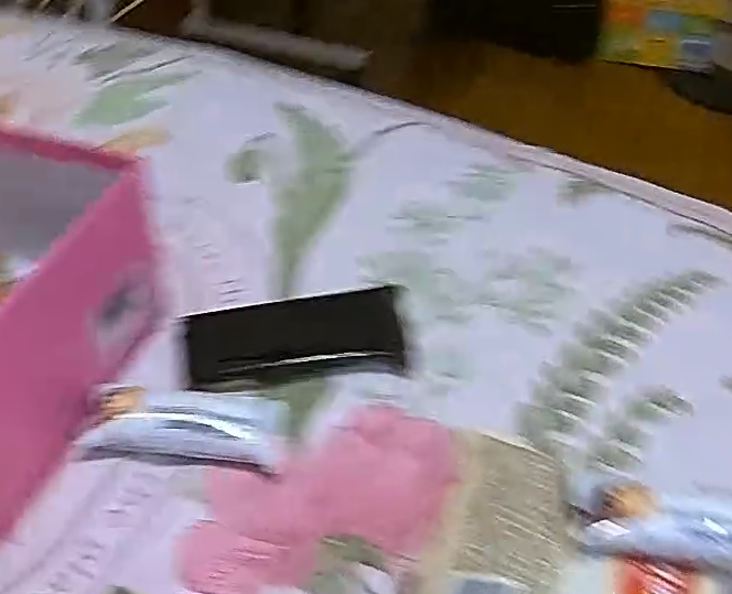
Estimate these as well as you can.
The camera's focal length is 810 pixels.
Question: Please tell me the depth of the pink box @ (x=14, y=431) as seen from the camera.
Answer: approx. 35.4 cm

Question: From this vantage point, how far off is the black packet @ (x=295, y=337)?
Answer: approx. 44.4 cm

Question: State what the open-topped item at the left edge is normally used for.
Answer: Storing or holding things

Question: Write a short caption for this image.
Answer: Blurry view of packets on a floral-covered table

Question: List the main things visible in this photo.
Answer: Pink box, black packet, shiny pale packets, floral tablecloth

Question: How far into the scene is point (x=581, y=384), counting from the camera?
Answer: approx. 45.6 cm

